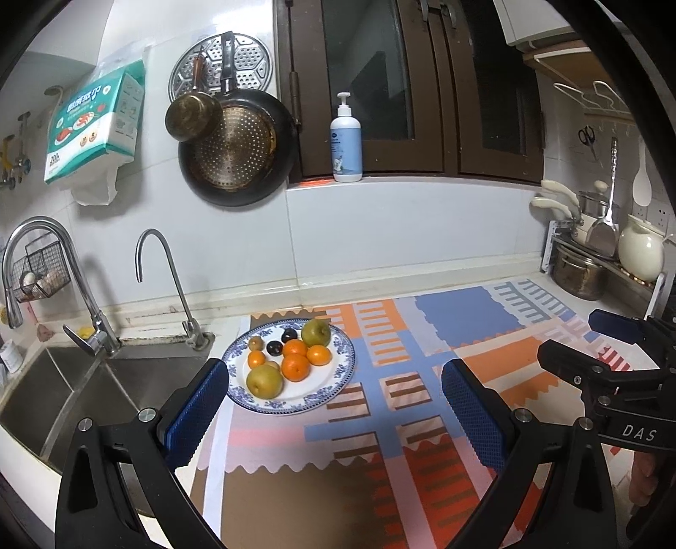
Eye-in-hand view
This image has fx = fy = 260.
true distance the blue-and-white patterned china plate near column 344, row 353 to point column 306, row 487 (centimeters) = 22.0
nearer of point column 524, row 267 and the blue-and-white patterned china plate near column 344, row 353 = blue-and-white patterned china plate near column 344, row 353
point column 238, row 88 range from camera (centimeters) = 34.1
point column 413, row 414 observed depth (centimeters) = 29.4
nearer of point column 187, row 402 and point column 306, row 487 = point column 187, row 402
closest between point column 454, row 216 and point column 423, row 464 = point column 423, row 464
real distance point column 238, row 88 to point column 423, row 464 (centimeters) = 62.6
